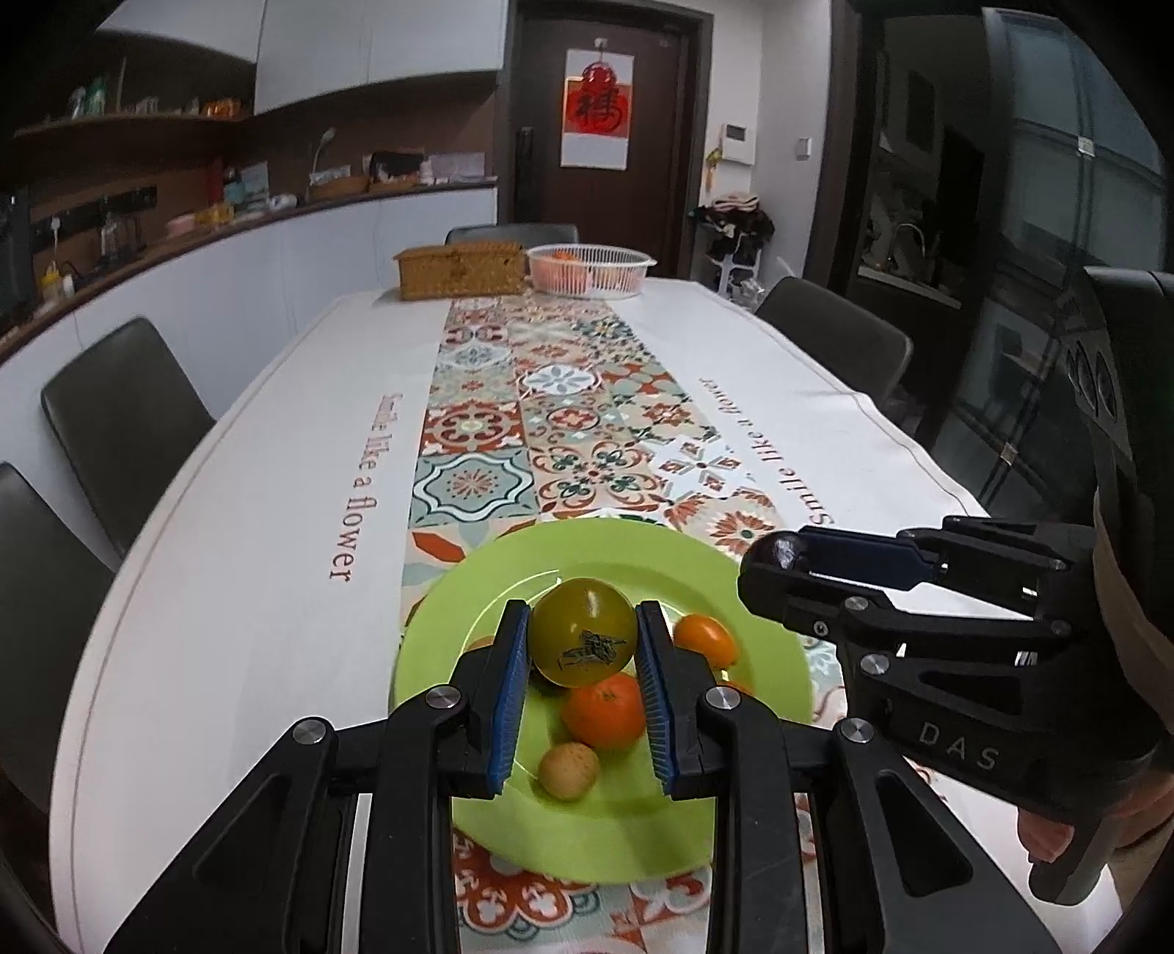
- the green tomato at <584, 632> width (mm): 26
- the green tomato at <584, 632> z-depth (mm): 101
